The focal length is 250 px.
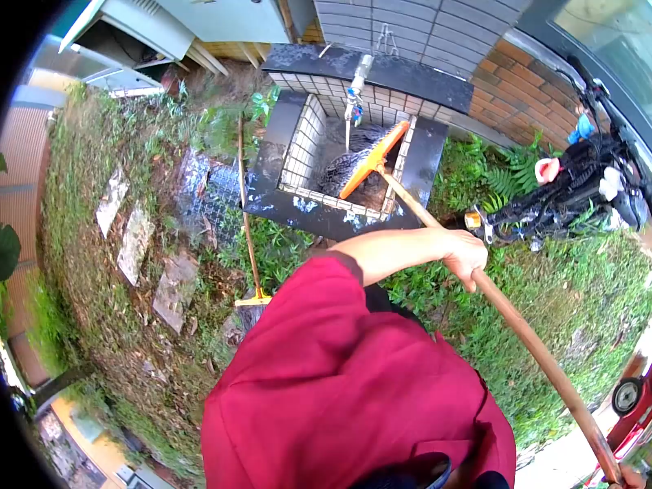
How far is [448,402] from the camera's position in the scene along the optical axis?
0.586ft

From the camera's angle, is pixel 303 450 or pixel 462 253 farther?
pixel 462 253

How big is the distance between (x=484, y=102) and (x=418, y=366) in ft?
3.230

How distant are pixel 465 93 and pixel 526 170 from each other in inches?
25.06

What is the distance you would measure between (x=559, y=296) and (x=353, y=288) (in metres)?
1.639

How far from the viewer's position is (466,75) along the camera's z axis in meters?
0.526

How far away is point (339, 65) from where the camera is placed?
23.54 inches

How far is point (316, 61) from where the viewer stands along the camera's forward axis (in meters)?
0.608

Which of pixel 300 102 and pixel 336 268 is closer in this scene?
pixel 336 268

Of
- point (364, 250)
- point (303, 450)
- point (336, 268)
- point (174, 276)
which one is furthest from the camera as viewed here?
point (174, 276)

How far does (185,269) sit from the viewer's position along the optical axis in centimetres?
146.2

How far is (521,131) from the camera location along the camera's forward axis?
754 mm

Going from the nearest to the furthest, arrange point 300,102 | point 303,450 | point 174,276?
point 303,450 < point 300,102 < point 174,276

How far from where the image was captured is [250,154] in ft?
4.237

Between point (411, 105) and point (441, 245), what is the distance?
0.540 metres

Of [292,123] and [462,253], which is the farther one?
[292,123]

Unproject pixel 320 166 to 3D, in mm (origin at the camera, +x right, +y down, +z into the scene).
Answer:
(-32, -352, 1106)

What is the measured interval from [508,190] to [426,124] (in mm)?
600

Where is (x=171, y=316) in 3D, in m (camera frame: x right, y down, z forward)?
(-1.184, 0.517, 1.568)

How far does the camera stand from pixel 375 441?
13.1 cm

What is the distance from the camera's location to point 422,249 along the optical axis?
369 mm

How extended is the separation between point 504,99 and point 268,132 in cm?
88.3

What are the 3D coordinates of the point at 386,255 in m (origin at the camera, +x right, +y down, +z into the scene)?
(0.087, 0.016, 0.355)
